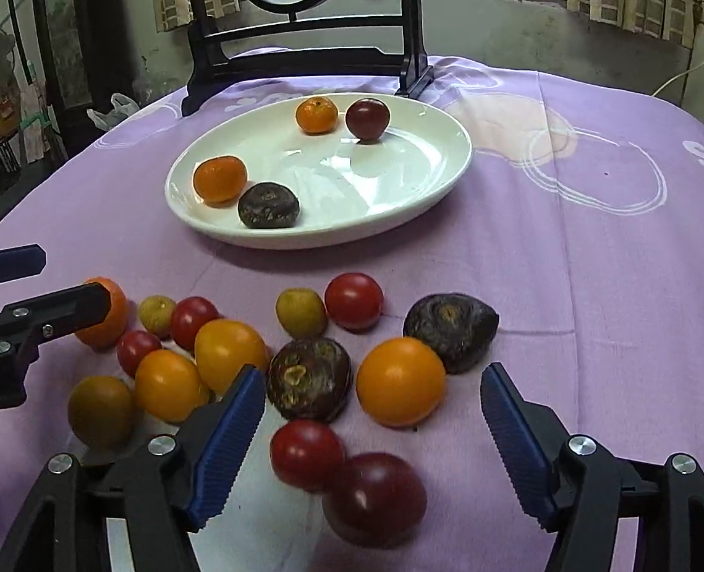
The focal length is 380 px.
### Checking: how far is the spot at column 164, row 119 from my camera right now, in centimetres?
49.5

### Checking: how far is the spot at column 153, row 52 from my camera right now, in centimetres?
121.6

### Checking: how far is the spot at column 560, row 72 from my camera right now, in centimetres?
81.2

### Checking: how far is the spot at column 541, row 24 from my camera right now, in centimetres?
73.8

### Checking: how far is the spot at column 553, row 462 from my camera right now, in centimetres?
7.0

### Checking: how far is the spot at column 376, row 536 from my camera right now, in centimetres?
11.0

